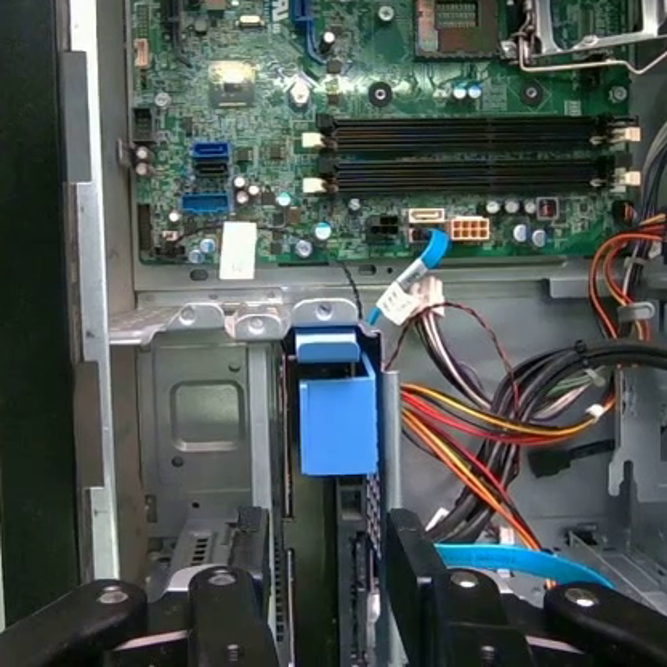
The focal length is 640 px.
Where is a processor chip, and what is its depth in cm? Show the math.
Pixel: (454, 5)
Edge pixels: (416, 16), (497, 16)
Apparent size = 497 − 416 = 81 px
True size ≈ 4.0 cm
Distance = focal length × true size / apparent size = 640 × 4.0 / 81 = 31.6 cm
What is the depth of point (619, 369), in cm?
27.3
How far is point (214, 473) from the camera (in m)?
0.324
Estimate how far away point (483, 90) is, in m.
0.308
